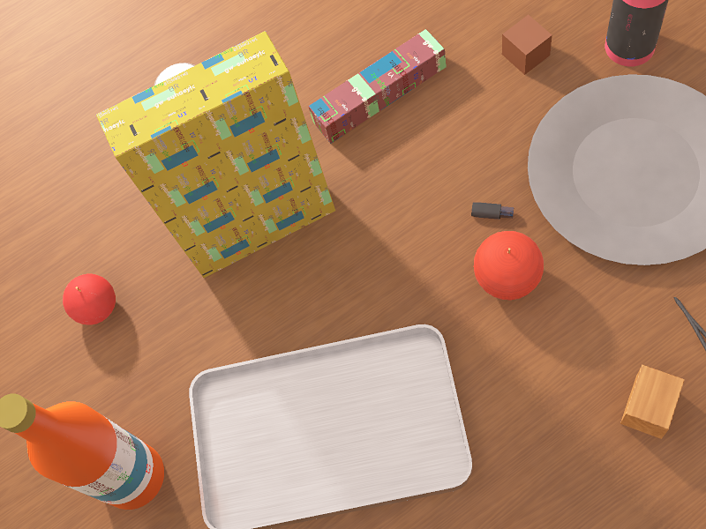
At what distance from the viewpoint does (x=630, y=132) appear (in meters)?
1.159

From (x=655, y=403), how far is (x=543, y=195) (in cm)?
28.2

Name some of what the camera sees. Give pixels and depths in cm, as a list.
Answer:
- plate (625, 169): 114.0 cm
- plug (491, 211): 113.2 cm
- box (222, 154): 96.1 cm
- block (652, 401): 98.9 cm

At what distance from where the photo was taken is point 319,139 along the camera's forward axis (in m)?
1.217

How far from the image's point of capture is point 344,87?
1193 millimetres

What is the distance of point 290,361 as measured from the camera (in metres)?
1.102

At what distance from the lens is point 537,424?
3.412 feet

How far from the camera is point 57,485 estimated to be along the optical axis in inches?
42.67

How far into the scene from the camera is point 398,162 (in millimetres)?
1189

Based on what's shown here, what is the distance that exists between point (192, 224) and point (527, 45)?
47.5 cm

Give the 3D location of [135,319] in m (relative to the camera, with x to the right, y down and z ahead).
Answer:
(-0.264, 0.067, 1.152)

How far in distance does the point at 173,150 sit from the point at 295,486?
393mm

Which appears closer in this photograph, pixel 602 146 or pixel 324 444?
pixel 324 444

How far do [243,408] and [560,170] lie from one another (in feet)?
1.551

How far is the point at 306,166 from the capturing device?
105.4 cm

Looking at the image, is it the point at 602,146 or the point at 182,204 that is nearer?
the point at 182,204

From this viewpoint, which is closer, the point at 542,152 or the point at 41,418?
the point at 41,418

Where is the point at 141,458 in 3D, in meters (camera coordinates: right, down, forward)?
(-0.224, 0.205, 1.003)
